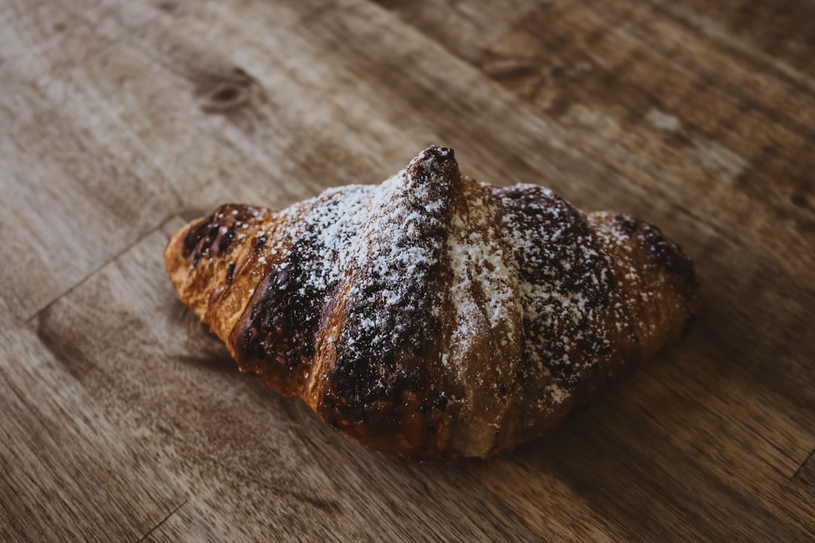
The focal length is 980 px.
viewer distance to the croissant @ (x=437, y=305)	11.1 inches
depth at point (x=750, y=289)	13.5 inches
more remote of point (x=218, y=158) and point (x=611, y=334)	Point (x=218, y=158)
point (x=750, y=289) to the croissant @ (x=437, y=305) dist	5.0 inches
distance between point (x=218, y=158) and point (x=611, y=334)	6.7 inches
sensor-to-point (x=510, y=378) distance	11.2 inches
